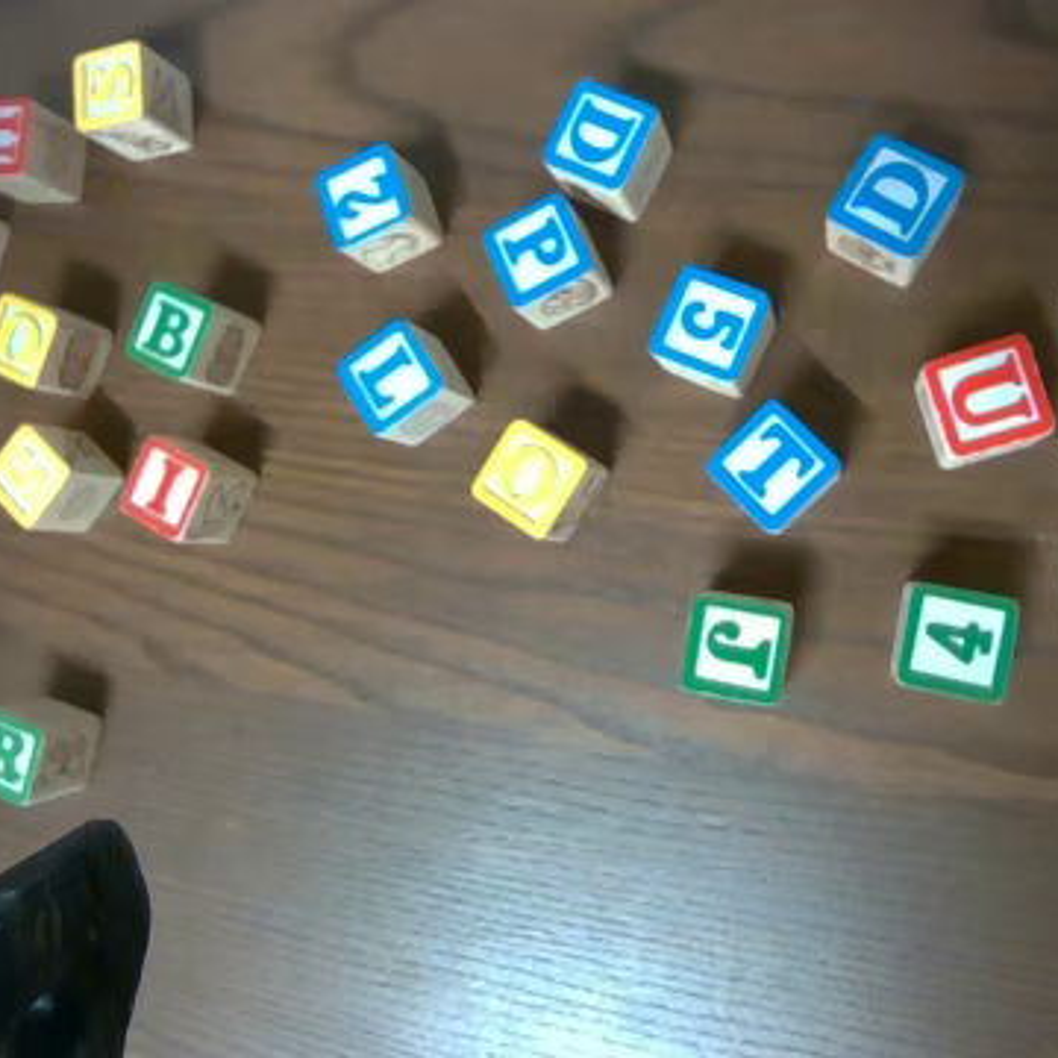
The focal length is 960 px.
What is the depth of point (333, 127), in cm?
36.4
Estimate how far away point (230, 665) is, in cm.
36.5
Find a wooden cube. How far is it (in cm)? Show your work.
Pixel: (36, 736)
Opposite edges: (33, 700), (33, 803)
Size in the image = 803 - 700 = 103 px
Physical size: about 3.9 cm
Depth = focal length * physical size / size in the image = 960 * 3.9 / 103 = 36.3 cm
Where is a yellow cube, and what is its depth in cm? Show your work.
Pixel: (539, 480)
Opposite edges: (490, 453), (580, 510)
Size in the image = sqrt((580 - 490)^2 + (510 - 453)^2) = 107 px
Physical size: about 3.4 cm
Depth = focal length * physical size / size in the image = 960 * 3.4 / 107 = 30.5 cm
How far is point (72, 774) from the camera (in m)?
0.37
